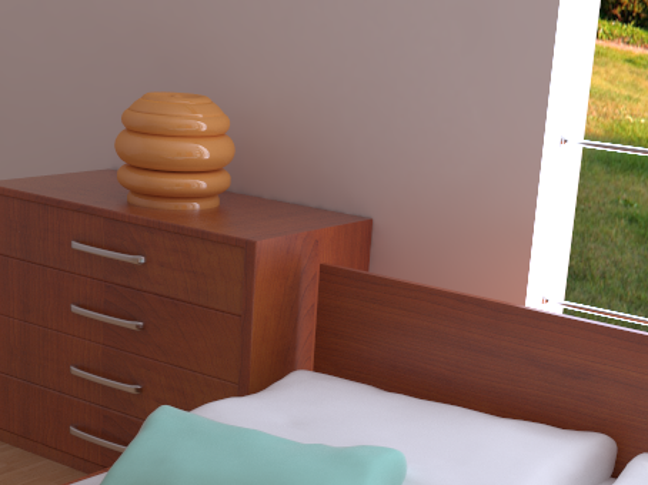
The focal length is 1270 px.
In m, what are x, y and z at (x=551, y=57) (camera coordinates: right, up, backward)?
(0.45, 0.36, -2.52)

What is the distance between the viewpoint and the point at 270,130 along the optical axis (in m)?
2.95

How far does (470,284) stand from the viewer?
2684 mm

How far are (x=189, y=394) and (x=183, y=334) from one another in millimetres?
128

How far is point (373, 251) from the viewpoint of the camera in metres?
2.82

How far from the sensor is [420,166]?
272cm

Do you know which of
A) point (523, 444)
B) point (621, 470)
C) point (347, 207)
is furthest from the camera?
point (347, 207)

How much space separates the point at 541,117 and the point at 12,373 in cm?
136

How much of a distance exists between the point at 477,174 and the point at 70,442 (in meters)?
1.11

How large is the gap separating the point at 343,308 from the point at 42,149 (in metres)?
1.21

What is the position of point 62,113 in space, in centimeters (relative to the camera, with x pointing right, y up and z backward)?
(-68, 33, -334)

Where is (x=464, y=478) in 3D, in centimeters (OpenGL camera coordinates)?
(22, -37, -196)

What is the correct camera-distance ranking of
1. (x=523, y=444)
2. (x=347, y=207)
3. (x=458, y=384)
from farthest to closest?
(x=347, y=207)
(x=458, y=384)
(x=523, y=444)

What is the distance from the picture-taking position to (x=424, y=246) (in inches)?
108

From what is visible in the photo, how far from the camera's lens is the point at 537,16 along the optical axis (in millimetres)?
2526

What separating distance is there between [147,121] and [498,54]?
2.45 feet

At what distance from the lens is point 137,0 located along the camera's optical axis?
10.3 ft

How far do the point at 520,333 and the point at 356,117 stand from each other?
70 cm

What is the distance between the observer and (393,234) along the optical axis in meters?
2.78

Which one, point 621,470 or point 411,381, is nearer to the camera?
point 621,470

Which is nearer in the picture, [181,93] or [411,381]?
[411,381]

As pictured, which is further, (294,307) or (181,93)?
(181,93)

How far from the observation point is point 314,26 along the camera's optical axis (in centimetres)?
284
